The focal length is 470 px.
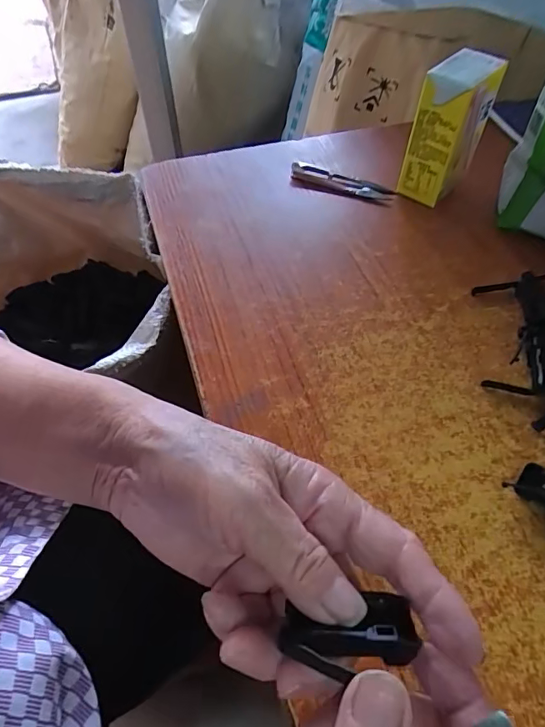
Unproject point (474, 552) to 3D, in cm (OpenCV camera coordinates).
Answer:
(11.4, 10.6, 26.2)

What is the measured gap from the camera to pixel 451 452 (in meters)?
0.296

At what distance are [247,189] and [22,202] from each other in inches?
11.54

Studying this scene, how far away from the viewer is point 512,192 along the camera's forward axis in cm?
40.6

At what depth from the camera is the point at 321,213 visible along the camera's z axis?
1.432ft

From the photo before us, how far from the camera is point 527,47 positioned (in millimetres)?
524

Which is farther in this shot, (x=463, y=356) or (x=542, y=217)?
(x=542, y=217)

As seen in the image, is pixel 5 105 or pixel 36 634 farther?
pixel 5 105

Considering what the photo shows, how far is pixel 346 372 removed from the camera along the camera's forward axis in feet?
1.090

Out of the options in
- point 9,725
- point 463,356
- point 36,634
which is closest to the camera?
point 9,725

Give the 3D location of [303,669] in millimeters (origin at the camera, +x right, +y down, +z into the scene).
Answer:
(11, 105, 160)

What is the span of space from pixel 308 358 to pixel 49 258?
438 mm

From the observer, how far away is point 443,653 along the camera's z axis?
16.3cm

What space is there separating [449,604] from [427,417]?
6.34 inches

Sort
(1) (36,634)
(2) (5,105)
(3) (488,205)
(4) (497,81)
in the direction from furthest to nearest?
(2) (5,105) > (3) (488,205) > (4) (497,81) > (1) (36,634)

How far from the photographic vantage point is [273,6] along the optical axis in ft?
3.335

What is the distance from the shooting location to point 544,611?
0.244 m

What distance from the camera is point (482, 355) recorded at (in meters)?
0.340

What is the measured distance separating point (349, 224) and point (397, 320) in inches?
4.58

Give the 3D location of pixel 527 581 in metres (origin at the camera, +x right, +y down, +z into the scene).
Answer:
(0.138, 0.118, 0.252)

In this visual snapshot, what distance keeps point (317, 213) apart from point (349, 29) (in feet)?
1.113

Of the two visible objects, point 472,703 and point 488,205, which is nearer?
point 472,703

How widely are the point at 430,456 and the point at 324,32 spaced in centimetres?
89.9
